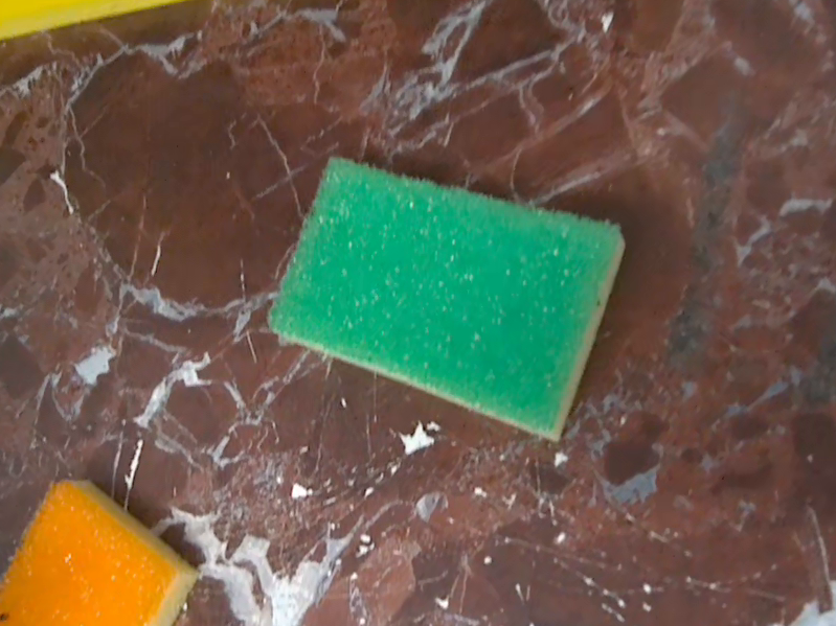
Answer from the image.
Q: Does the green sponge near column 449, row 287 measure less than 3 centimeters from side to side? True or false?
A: False
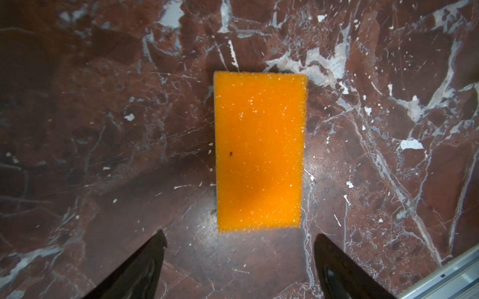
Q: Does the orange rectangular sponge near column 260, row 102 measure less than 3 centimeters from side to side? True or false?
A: False
